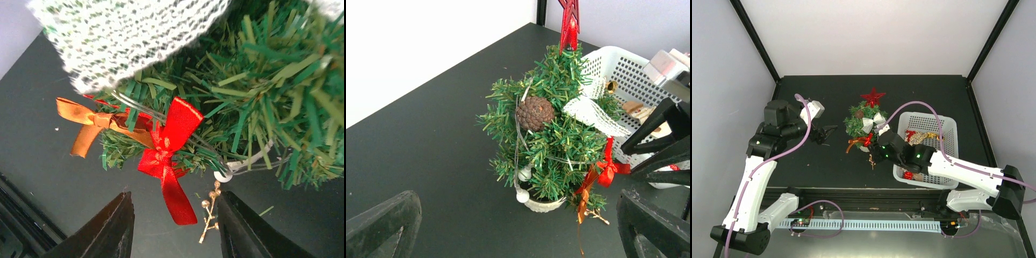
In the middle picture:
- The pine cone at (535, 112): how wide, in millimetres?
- about 38 millimetres
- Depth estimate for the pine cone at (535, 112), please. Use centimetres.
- about 20.8 centimetres
